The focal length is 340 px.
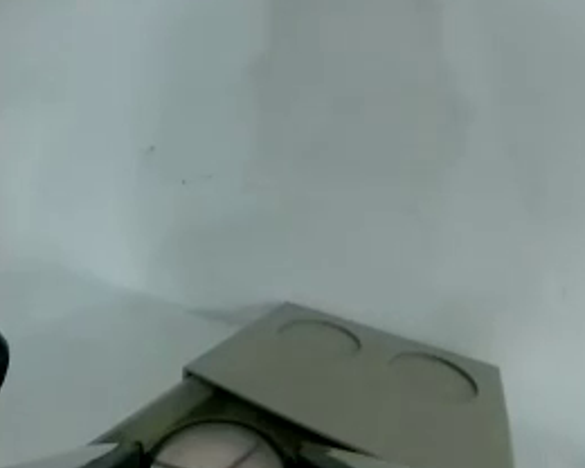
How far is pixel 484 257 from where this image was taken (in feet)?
1.114

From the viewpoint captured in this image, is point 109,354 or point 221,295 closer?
point 109,354

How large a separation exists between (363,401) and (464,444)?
7.6 centimetres

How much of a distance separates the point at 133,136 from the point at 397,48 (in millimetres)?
342

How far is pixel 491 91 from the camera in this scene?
12.54 inches

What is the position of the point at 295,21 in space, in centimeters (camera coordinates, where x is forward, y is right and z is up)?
(35.6, 1.1, 23.7)

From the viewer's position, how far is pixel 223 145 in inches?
15.65

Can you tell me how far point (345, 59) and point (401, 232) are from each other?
0.624 feet

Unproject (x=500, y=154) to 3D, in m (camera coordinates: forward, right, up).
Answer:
(0.324, 0.208, 0.081)

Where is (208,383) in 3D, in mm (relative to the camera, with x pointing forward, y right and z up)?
(224, -59, -108)

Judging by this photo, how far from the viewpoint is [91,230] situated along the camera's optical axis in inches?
18.60

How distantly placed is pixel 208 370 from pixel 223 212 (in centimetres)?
21.8

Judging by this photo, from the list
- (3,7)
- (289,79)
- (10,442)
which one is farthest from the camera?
(3,7)

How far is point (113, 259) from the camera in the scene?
468 mm

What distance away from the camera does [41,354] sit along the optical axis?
29.1 centimetres

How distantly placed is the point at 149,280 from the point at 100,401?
0.223 meters

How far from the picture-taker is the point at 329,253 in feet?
1.251

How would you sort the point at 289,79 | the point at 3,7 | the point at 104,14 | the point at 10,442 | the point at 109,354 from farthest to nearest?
the point at 3,7, the point at 104,14, the point at 289,79, the point at 109,354, the point at 10,442

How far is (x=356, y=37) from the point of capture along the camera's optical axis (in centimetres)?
34.4

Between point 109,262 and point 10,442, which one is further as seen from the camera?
point 109,262

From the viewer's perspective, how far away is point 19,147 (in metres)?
0.497

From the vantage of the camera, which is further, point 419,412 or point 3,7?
point 3,7

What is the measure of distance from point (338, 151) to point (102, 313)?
36.2 centimetres
